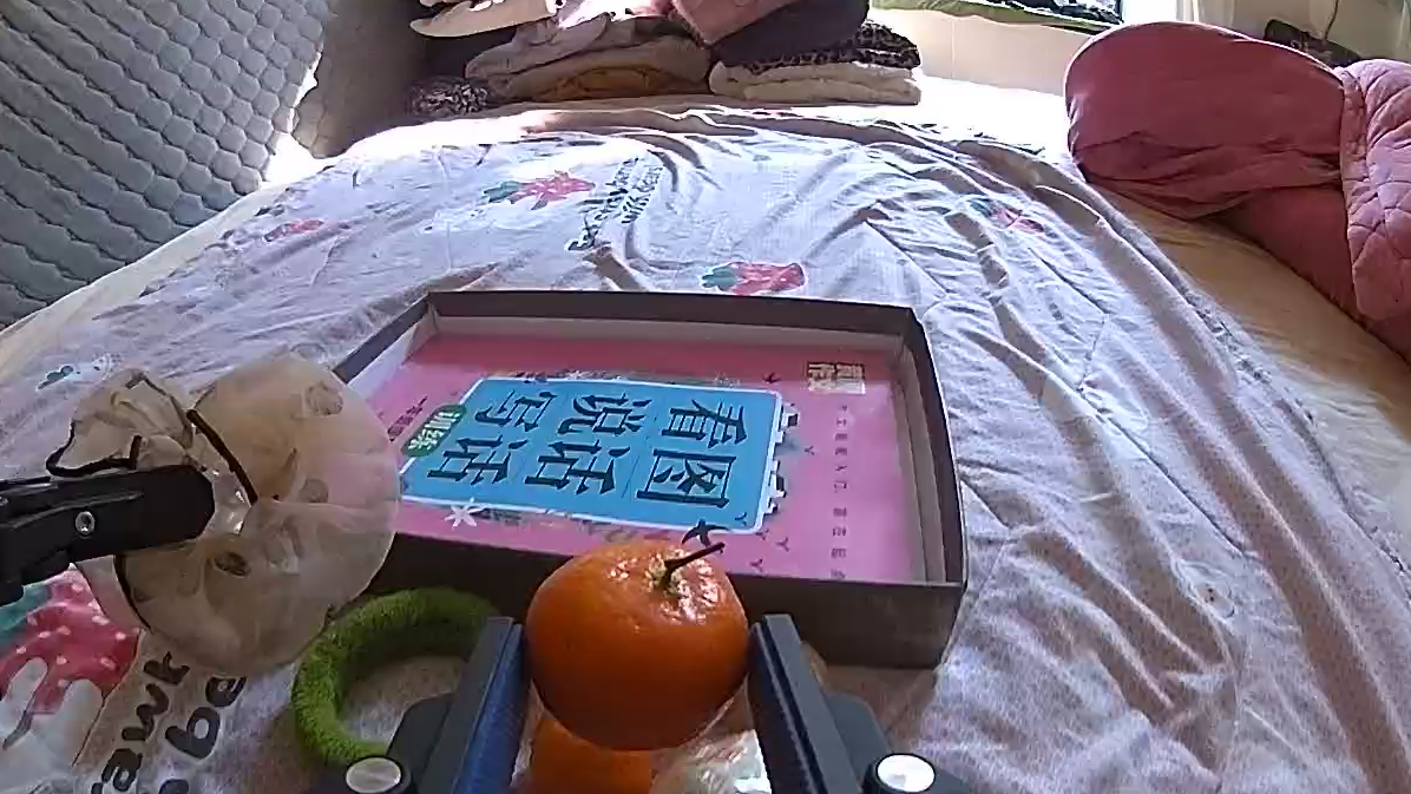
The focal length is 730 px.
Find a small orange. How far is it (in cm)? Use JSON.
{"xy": [638, 628], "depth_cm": 10.9}
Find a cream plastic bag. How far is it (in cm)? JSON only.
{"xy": [297, 458], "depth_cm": 16.1}
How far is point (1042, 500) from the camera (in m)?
0.28
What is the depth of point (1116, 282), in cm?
46.9
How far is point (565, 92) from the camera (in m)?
1.26
